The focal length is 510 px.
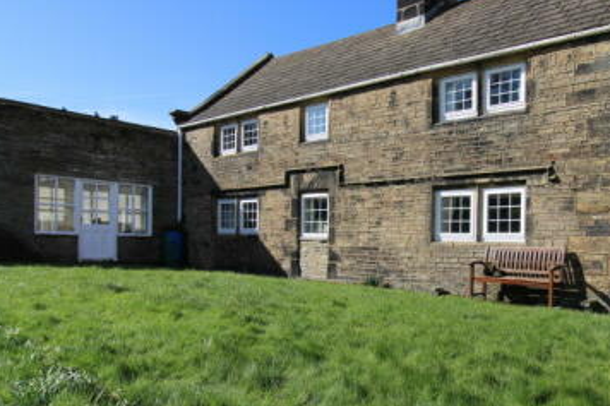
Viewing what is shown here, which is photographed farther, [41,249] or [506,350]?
[41,249]

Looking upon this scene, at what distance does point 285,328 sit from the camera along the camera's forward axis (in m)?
5.72

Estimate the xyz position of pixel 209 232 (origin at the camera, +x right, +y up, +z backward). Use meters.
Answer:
(-3.23, -1.10, -18.74)

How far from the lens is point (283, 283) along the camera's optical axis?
1136 centimetres

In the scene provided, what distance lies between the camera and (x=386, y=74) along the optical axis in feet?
44.0

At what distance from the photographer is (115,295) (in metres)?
7.58

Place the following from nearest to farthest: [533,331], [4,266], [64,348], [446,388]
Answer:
1. [446,388]
2. [64,348]
3. [533,331]
4. [4,266]

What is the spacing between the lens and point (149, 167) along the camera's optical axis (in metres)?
19.8

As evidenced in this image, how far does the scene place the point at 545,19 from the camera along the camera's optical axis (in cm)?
1083

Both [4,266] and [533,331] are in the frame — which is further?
[4,266]

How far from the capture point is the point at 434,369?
4139mm

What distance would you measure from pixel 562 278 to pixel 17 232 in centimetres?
1582

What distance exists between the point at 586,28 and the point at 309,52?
37.2ft

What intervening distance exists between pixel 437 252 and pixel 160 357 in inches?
334

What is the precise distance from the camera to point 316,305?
7617mm

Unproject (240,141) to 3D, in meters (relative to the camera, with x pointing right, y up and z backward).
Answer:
(-2.04, 2.01, -18.21)

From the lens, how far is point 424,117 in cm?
1236

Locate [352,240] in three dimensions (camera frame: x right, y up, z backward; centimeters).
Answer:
(132, -104, -1373)

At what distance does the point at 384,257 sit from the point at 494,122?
13.9 feet

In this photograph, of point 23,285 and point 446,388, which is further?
point 23,285

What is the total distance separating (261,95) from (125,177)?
563 centimetres

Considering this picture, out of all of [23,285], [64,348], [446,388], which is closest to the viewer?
[446,388]

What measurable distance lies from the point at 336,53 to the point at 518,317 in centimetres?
1227
